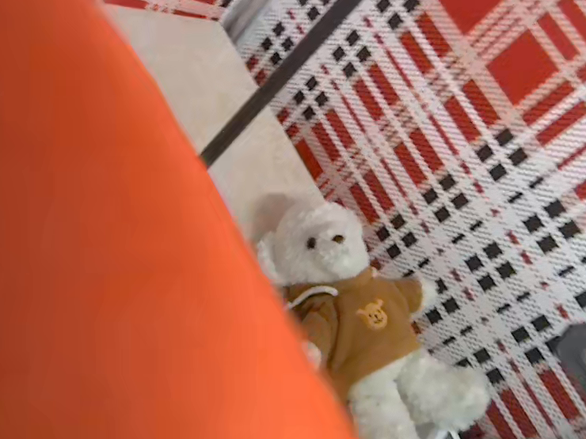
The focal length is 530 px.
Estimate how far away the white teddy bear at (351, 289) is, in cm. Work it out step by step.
Physical span ≈ 29.0 cm
Edge pixels: (299, 207), (437, 426)
Apparent span = sqrt((437 - 299)^2 + (426 - 207)^2) = 259 px
Depth = focal length * physical span / apparent span = 530 * 29.0 / 259 = 59.3 cm
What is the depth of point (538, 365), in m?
0.730
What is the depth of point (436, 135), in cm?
76.9
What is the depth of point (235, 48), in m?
0.941
